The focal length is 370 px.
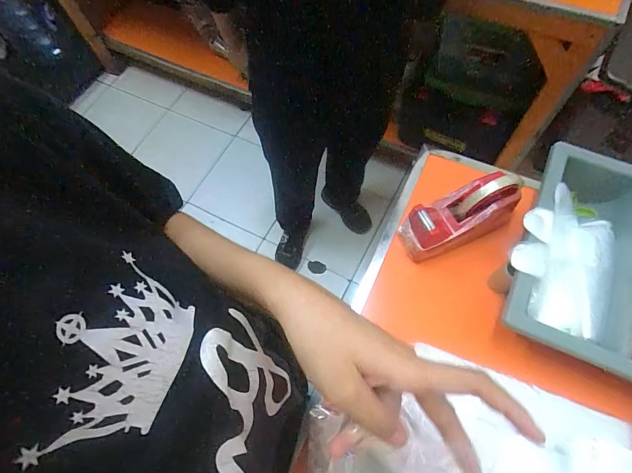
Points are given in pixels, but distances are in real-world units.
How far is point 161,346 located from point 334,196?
133.1 cm

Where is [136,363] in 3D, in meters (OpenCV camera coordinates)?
(-0.092, 0.065, 0.188)

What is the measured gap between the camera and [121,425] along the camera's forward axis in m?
0.180

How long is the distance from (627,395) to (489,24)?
0.729 meters

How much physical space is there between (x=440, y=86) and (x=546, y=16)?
0.267 meters

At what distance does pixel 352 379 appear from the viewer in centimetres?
21.3

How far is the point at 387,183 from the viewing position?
5.385 ft

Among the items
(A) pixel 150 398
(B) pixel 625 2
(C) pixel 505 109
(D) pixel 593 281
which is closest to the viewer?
(A) pixel 150 398

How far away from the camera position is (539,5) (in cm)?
76.7

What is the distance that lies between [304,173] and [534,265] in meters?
0.879

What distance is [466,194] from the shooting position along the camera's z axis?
509 millimetres

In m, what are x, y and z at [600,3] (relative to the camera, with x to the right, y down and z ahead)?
(0.592, -0.486, 0.765)

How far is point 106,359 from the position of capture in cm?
18.0

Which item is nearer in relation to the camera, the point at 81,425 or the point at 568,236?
the point at 81,425

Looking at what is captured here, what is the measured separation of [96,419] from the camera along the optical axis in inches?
6.77

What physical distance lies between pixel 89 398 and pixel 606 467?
0.477 metres

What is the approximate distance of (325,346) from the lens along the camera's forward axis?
0.219m

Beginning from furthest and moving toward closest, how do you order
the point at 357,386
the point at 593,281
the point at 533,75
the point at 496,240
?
the point at 533,75, the point at 496,240, the point at 593,281, the point at 357,386

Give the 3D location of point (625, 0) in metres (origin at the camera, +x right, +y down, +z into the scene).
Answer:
(0.651, -0.495, 0.772)

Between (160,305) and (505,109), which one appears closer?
(160,305)

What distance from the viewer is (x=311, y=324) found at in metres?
0.226

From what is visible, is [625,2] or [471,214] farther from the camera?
[625,2]

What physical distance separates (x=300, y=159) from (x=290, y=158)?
1.32 inches
